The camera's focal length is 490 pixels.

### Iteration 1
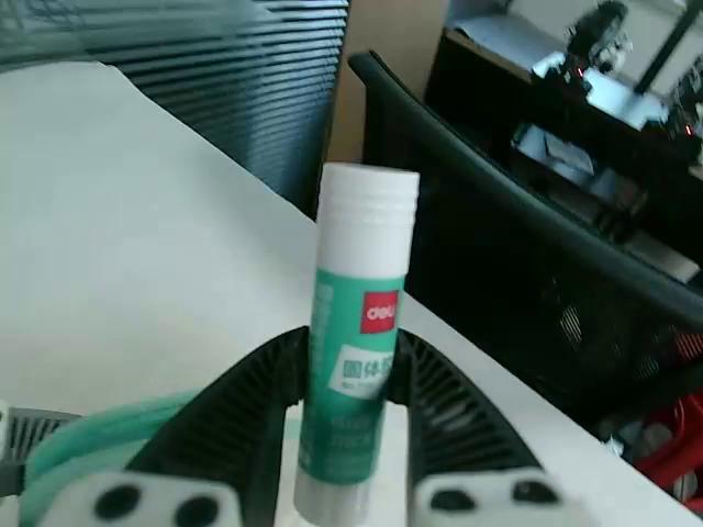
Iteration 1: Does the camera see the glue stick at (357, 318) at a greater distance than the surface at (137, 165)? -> no
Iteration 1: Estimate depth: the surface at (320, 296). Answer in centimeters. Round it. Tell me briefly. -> Approximately 12 centimetres.

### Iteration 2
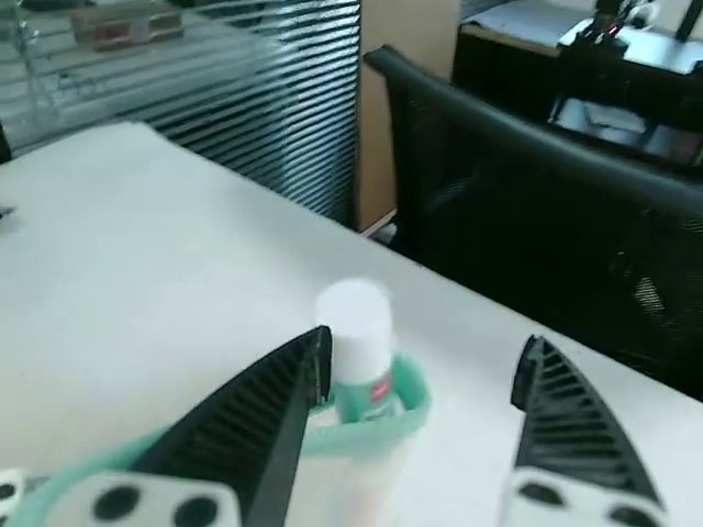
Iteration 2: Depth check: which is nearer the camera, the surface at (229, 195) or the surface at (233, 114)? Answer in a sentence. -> I'd say the surface at (229, 195).

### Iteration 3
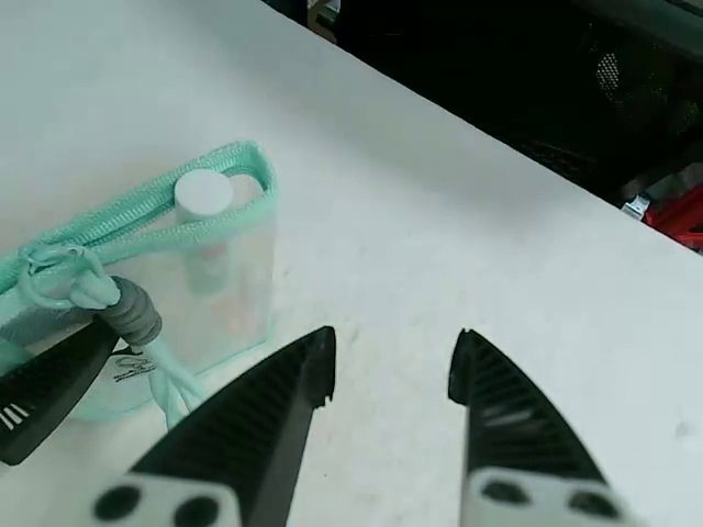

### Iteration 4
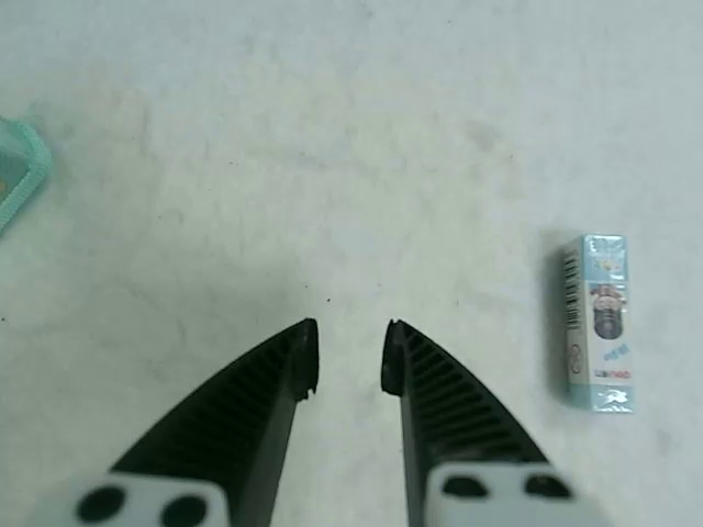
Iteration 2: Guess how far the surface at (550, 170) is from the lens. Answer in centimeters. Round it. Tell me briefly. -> Estimated at 48 centimetres.
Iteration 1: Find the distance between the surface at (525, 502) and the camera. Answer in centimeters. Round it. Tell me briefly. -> Around 8 centimetres.
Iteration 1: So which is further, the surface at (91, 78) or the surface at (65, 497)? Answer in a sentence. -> The farther one is the surface at (91, 78).
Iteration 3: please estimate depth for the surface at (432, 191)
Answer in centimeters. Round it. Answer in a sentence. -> The surface at (432, 191) sits about 45 centimetres away.
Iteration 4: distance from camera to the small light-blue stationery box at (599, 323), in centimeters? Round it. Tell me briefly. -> About 17 centimetres from the camera.
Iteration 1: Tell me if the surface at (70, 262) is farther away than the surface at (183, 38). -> no
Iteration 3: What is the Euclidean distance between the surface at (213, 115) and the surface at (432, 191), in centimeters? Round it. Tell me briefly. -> Around 21 centimetres.
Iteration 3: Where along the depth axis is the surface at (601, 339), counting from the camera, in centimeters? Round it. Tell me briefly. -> Roughly 42 centimetres from the viewpoint.
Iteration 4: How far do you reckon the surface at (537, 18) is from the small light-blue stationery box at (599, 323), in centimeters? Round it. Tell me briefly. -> Around 13 centimetres, point to point.
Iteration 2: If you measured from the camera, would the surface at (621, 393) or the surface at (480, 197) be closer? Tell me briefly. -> Should be the surface at (621, 393).
